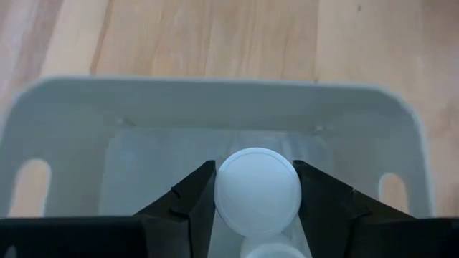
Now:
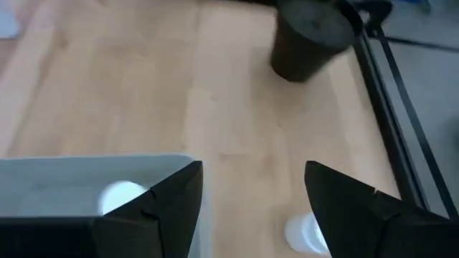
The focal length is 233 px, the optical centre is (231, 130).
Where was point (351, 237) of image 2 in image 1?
on the gripper
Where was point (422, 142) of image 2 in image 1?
out of view
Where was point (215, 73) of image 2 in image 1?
out of view
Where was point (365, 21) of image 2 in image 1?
out of view
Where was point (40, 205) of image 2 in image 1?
[132, 147]
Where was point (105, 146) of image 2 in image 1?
[206, 74]
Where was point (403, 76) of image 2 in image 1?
out of view
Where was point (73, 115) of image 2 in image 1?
[162, 27]
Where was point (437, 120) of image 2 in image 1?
out of view
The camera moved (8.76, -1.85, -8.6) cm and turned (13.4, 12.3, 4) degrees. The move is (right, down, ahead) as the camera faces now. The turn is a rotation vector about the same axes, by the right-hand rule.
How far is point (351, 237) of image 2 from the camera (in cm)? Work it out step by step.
Same point in image 1: it moves with the camera, so can't triangulate
Depth: about 7.1 cm
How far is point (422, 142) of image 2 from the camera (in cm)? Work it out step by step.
Same point in image 1: out of view, so can't triangulate
Depth: about 162.1 cm
